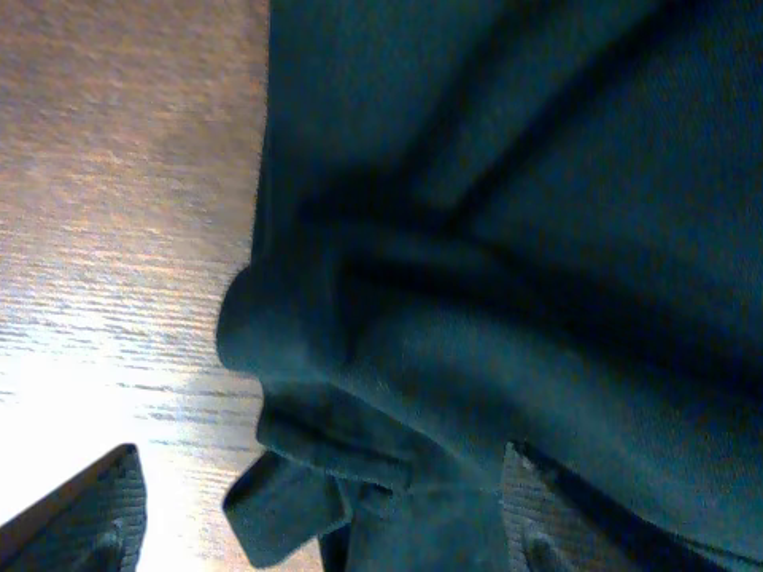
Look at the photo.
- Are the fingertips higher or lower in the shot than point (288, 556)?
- In the shot, the fingertips appear higher than point (288, 556).
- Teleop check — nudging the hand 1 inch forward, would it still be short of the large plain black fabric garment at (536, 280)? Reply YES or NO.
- YES
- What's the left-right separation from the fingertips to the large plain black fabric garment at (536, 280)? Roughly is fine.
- Just about 6 centimetres right.
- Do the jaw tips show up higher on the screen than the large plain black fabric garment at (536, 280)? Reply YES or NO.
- NO.
